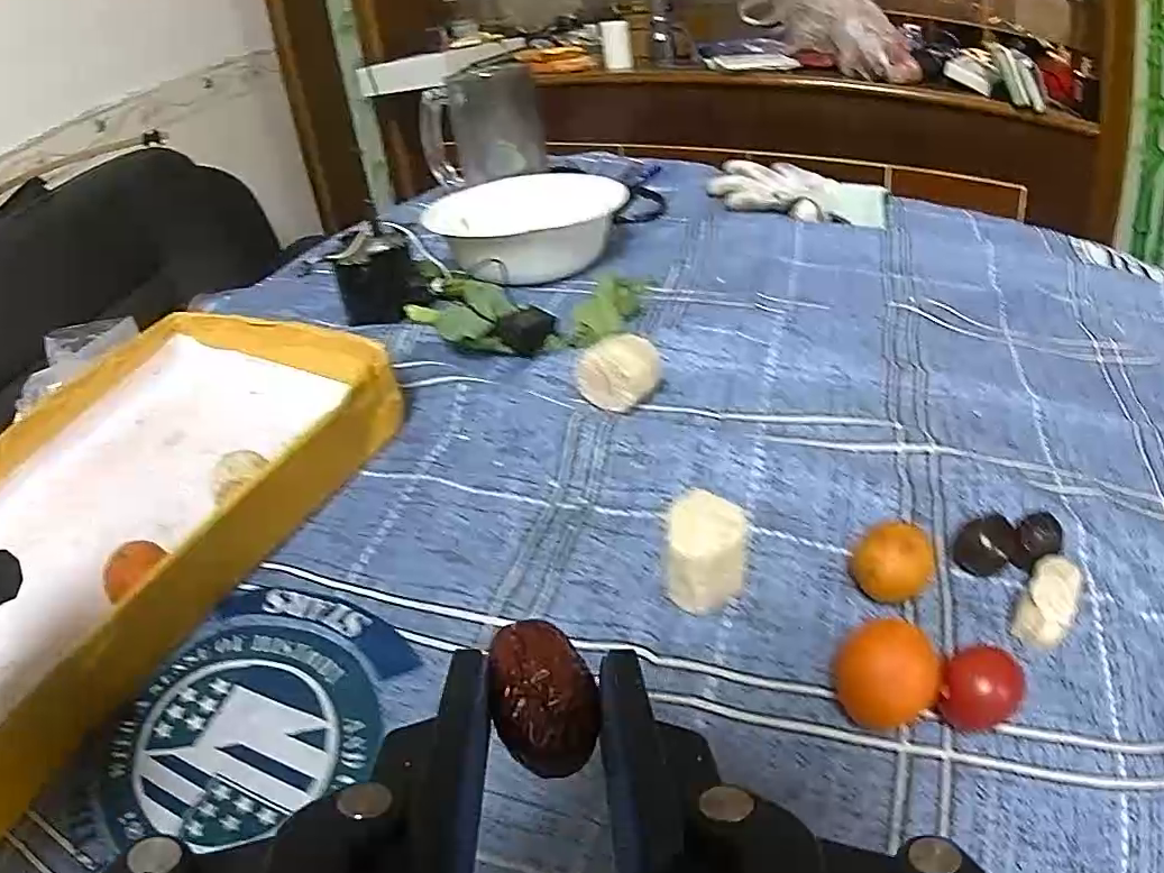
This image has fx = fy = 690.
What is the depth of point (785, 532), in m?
0.27
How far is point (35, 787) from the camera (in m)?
0.20
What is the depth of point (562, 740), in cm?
10.9
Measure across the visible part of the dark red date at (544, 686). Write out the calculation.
Actual span ≈ 2.8 cm
Endpoints: (542, 620), (548, 778)
Span in pixels = sqrt((548 - 542)^2 + (778 - 620)^2) = 158 px
